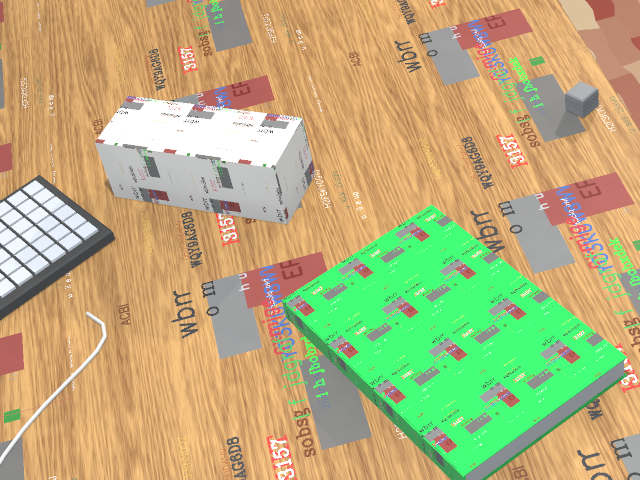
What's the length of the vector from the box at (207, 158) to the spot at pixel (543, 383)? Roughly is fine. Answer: A string stretched from the box at (207, 158) to the spot at pixel (543, 383) would measure 38 cm.
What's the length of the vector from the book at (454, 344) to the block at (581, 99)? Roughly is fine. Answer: A string stretched from the book at (454, 344) to the block at (581, 99) would measure 32 cm.
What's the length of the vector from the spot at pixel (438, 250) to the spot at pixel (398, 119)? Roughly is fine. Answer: A string stretched from the spot at pixel (438, 250) to the spot at pixel (398, 119) would measure 22 cm.
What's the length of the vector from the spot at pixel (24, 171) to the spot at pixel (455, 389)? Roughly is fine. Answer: A string stretched from the spot at pixel (24, 171) to the spot at pixel (455, 389) would measure 55 cm.
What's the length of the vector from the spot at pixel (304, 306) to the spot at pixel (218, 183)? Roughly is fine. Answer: A string stretched from the spot at pixel (304, 306) to the spot at pixel (218, 183) would measure 17 cm.
